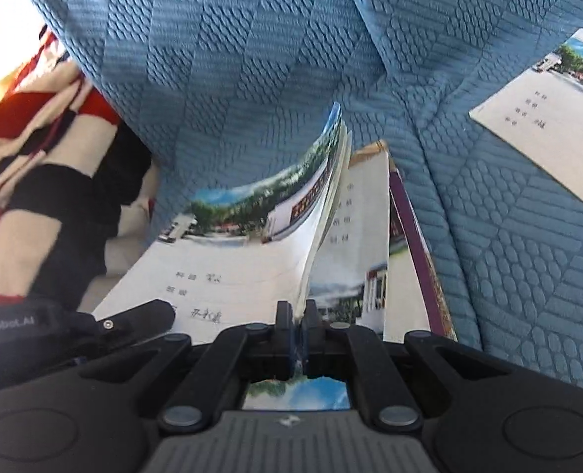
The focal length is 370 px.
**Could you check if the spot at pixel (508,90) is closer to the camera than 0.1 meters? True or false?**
false

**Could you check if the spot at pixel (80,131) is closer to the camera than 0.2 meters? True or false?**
false

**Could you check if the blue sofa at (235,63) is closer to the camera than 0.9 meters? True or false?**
true

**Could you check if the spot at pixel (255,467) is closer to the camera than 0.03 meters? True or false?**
false

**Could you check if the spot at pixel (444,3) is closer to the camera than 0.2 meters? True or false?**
false

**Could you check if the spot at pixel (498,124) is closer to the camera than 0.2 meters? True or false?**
false

